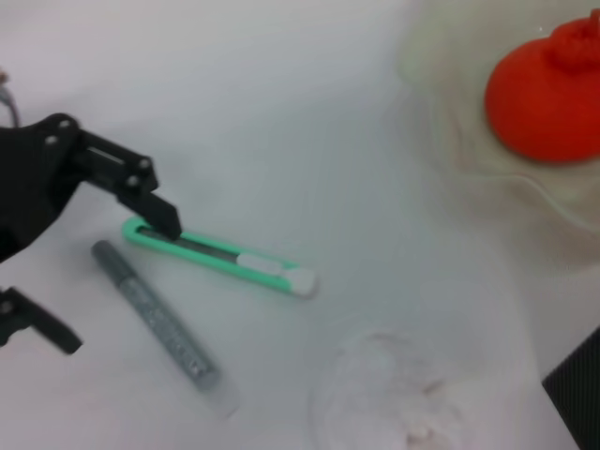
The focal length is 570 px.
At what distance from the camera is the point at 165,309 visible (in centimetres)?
31.9

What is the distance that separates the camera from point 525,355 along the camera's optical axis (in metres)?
0.298

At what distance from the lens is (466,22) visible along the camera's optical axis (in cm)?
37.4

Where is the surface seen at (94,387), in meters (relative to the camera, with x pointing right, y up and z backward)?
(-0.115, -0.087, -0.310)

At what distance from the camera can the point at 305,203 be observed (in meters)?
0.356

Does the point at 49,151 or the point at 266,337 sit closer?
the point at 49,151

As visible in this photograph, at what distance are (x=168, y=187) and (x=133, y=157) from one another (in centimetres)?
9.9

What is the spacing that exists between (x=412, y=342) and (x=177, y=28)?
30.3 centimetres

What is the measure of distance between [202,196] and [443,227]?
0.152 meters

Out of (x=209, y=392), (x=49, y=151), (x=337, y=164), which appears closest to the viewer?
(x=49, y=151)

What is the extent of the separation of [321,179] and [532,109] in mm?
130

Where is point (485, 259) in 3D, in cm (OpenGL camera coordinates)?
(10.2, -1.9, -32.7)

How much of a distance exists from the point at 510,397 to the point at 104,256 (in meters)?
0.238

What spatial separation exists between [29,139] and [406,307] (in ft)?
0.679

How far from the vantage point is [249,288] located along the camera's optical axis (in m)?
0.331

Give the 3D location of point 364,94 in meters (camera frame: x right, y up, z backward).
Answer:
(0.040, 0.092, -0.397)

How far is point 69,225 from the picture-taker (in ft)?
1.194

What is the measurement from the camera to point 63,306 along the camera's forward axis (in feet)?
1.102

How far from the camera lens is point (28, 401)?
0.309 meters

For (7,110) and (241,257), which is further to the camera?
(7,110)

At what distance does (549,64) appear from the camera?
316mm

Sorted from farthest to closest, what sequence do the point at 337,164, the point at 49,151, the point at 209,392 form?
the point at 337,164
the point at 209,392
the point at 49,151

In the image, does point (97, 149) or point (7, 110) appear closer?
point (97, 149)
